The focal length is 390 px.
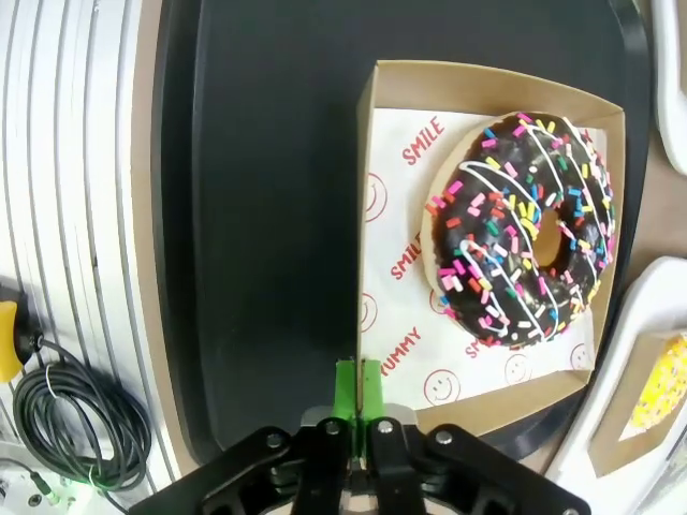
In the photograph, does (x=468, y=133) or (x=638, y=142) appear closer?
(x=468, y=133)

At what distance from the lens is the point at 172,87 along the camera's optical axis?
0.437 ft

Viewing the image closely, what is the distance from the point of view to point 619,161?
133 millimetres

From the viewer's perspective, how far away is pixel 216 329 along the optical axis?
0.577 feet

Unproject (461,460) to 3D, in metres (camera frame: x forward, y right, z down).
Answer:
(0.084, 0.029, 0.048)

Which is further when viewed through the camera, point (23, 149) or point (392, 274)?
point (23, 149)

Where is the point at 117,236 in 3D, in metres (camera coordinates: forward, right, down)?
(0.284, -0.188, -0.024)

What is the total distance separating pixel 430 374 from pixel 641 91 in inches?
8.50

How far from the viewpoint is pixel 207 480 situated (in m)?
0.078

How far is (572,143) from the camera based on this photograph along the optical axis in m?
0.112

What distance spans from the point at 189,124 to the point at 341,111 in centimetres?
6.4

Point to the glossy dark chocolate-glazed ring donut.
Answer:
[523, 227]

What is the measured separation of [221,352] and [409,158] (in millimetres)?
126

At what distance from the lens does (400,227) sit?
0.134m

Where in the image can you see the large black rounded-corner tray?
(259, 215)

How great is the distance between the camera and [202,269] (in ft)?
0.543

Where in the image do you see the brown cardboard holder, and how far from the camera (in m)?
[365, 237], 0.133 m

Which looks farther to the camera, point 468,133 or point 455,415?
point 455,415

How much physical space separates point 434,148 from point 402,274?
0.152 feet

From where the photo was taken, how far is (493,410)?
0.155 m
